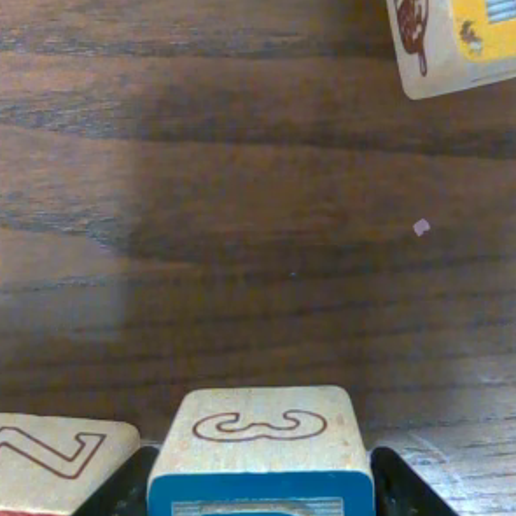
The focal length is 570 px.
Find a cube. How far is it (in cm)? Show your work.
Position in the image: (259, 481)
Edges: (149, 492), (373, 489)
Size in pixels = sqrt((373 - 149)^2 + (492 - 489)^2) = 224 px
Actual size: about 2.9 cm
Depth = focal length * actual size / size in pixels = 570 * 2.9 / 224 = 7.4 cm
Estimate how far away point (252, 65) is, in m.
0.093
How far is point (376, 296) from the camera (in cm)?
9.9
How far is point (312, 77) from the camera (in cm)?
9.3
